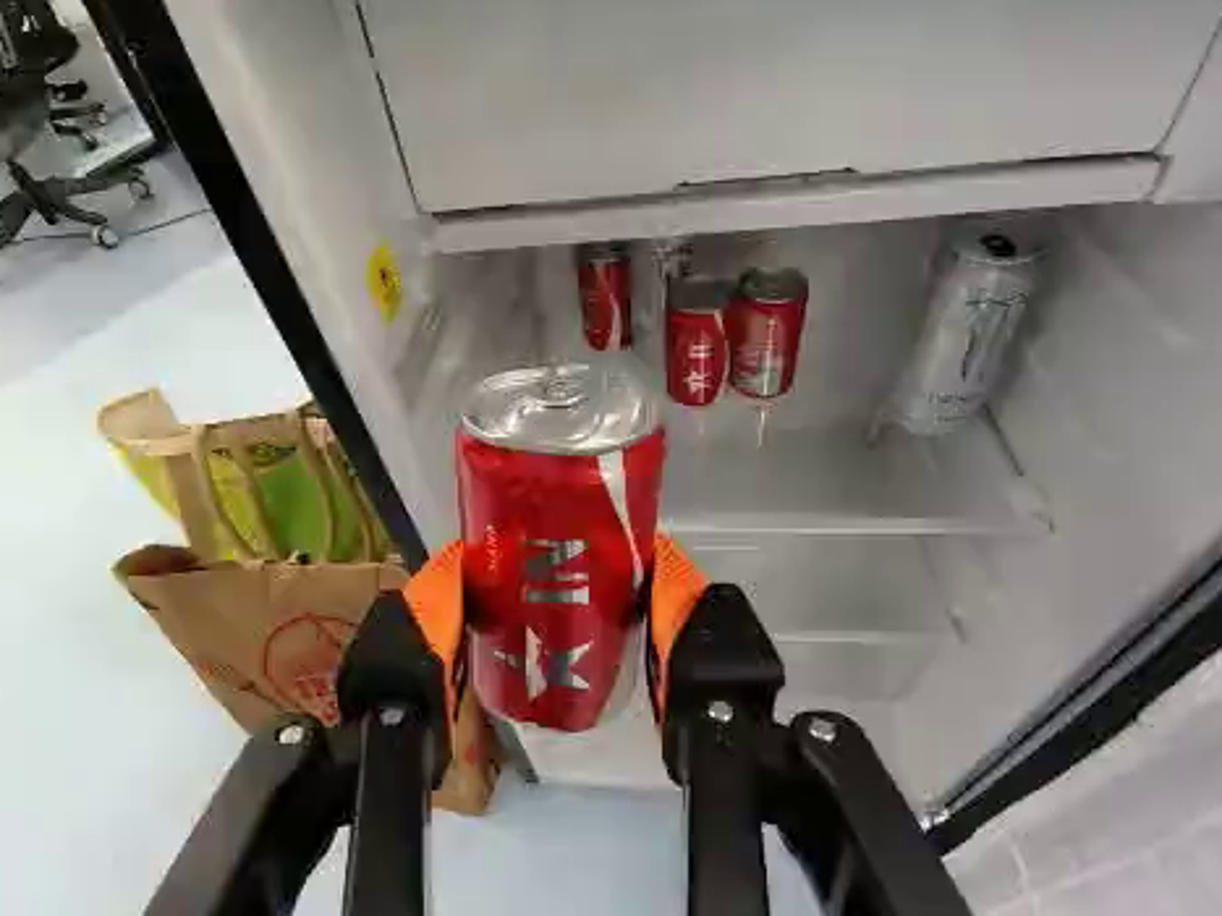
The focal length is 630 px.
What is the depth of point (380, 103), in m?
0.26
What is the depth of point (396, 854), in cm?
10.0
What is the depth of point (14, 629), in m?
1.01
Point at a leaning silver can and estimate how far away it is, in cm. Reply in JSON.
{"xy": [969, 331], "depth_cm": 43.4}
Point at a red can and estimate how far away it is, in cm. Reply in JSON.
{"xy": [697, 354], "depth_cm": 51.7}
